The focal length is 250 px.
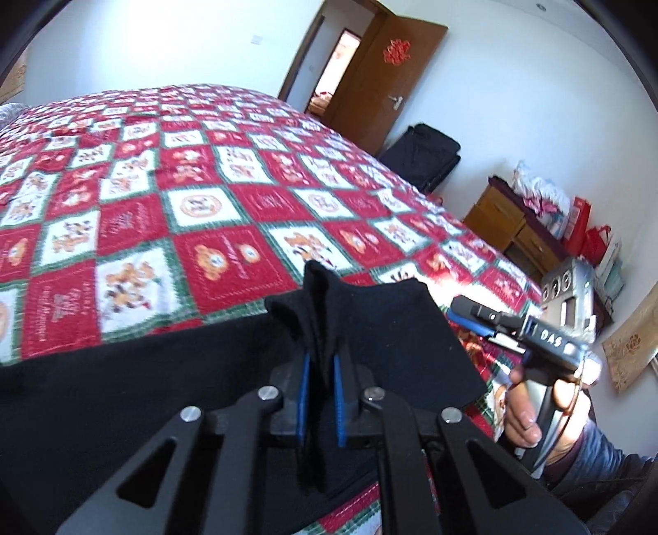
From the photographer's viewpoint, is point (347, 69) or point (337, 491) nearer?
point (337, 491)

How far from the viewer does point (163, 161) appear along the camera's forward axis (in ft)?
1.01

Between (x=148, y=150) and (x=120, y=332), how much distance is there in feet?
1.15

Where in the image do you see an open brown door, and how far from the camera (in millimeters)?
[383,70], 1830 millimeters

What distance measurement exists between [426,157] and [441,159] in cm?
13.4

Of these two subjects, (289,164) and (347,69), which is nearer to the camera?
(289,164)

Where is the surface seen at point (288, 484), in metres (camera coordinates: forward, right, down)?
(0.104, -0.018, 0.111)

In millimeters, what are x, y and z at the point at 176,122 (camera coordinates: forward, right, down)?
(424, -332, -362)

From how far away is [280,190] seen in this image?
0.36 meters

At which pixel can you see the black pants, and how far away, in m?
[173, 371], 0.130 m

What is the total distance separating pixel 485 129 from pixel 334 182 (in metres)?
1.95

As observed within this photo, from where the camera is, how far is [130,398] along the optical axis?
0.10 meters

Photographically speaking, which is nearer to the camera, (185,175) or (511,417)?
(511,417)

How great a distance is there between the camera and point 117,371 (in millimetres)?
109

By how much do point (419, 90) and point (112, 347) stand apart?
2690 mm

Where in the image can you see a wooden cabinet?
(506,218)

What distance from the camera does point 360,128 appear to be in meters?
2.23

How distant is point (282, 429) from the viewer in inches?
2.61

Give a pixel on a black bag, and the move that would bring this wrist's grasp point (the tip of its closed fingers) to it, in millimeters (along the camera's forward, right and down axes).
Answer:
(424, 157), offset (1689, 868, -1074)

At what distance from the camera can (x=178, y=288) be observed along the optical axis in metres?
0.19

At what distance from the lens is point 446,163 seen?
1.72 meters
